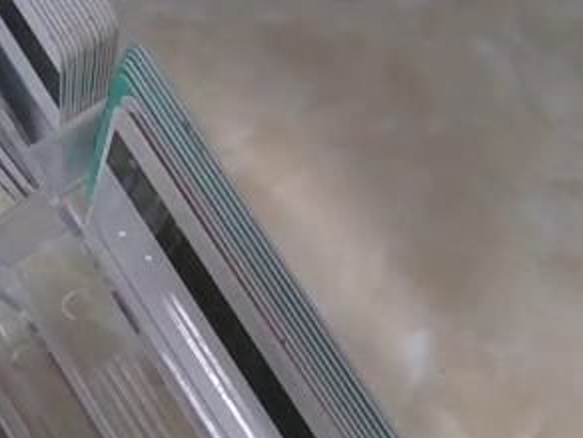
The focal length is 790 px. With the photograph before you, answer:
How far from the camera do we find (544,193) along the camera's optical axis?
0.238 metres

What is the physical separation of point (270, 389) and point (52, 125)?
62mm

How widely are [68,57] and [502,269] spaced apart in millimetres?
151

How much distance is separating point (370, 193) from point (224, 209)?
118mm

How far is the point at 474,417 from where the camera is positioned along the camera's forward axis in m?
0.229

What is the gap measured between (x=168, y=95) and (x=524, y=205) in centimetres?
14.1

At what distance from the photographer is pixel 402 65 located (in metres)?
0.247

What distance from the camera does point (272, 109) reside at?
247mm

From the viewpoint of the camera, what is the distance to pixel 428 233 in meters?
0.238

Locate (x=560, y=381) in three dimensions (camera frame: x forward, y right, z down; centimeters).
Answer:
(22.9, 8.0, 4.8)

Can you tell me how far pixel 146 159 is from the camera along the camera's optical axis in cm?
13.0

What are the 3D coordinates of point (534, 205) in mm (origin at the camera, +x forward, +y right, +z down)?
(237, 75, -4)

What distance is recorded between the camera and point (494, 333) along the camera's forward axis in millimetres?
232

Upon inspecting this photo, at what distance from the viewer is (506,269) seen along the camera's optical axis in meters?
0.235

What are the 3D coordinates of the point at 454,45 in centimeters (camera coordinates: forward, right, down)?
(24.7, 5.2, -5.5)

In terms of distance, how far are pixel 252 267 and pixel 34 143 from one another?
53 mm

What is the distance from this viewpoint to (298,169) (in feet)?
0.800
